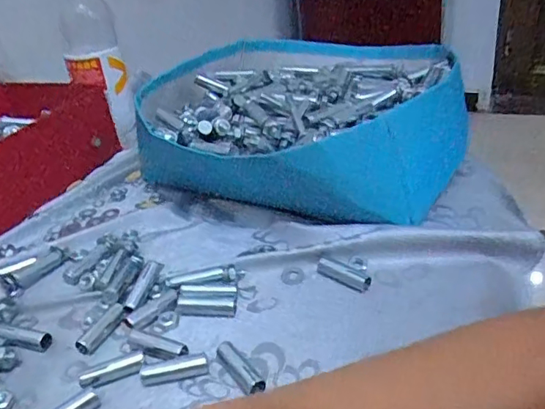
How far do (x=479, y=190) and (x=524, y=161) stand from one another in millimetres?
54

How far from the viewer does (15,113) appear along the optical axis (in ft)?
2.00

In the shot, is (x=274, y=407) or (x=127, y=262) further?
(x=127, y=262)

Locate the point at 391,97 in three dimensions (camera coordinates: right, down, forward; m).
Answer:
(0.100, -0.089, 0.445)

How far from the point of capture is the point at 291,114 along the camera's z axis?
41.9 centimetres

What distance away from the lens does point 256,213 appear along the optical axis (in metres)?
0.45

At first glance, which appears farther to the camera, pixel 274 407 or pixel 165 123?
pixel 165 123

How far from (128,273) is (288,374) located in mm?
150

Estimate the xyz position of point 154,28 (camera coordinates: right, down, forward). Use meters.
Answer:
(-0.217, -0.323, 0.973)

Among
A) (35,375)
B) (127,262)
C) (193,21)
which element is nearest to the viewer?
(35,375)

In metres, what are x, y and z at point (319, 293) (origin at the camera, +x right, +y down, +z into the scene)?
(0.032, 0.061, 0.361)

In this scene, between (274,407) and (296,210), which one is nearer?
(274,407)

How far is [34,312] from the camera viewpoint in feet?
1.23

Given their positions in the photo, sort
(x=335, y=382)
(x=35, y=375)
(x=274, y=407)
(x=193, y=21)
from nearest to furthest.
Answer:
(x=274, y=407)
(x=335, y=382)
(x=35, y=375)
(x=193, y=21)

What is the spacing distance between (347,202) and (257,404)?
0.25m

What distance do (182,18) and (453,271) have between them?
2.427ft

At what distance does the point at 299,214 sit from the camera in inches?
17.43

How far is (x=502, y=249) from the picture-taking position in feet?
1.21

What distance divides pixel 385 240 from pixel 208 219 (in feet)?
0.52

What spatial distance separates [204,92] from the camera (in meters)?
0.52

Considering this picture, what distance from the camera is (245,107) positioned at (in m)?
0.44

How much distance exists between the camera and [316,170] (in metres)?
0.42

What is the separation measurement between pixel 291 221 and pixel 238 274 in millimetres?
78
